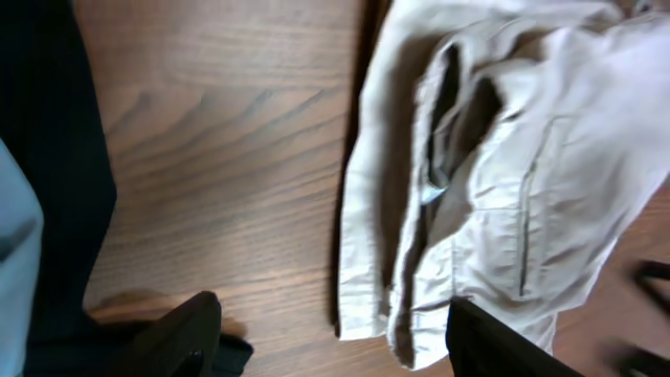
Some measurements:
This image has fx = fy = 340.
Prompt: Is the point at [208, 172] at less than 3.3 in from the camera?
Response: nope

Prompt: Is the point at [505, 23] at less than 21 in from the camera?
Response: yep

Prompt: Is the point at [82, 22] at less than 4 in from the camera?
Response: nope

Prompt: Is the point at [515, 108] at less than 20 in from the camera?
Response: yep

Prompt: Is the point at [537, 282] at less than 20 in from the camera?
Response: yep

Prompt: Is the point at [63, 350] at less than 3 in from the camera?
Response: nope

